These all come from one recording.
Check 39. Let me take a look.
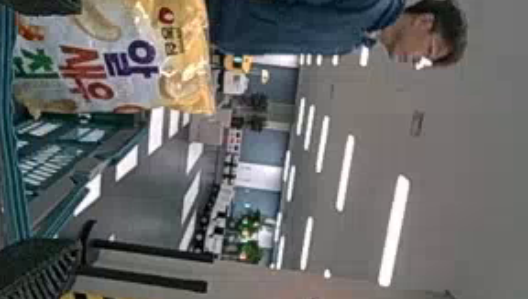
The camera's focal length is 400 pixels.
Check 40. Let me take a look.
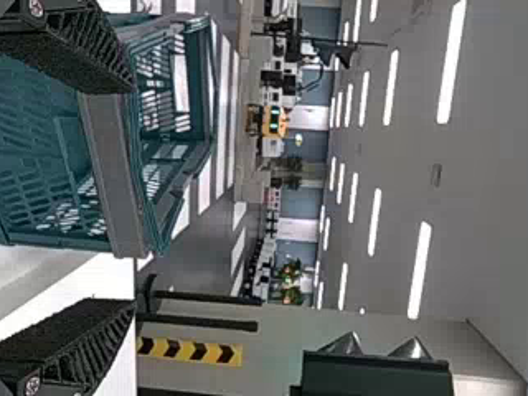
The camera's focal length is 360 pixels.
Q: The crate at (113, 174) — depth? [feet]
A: 1.0 ft
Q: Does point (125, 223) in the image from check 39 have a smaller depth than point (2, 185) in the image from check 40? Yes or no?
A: No
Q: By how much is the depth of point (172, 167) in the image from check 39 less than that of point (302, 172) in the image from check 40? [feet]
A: 17.4 ft
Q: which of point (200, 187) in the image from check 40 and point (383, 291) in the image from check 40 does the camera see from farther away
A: Point (383, 291) in the image from check 40
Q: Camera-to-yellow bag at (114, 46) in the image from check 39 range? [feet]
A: 1.2 ft
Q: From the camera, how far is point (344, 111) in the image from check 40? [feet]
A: 32.0 ft
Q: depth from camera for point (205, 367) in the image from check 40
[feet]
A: 8.1 ft
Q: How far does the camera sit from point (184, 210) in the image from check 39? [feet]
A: 23.4 ft
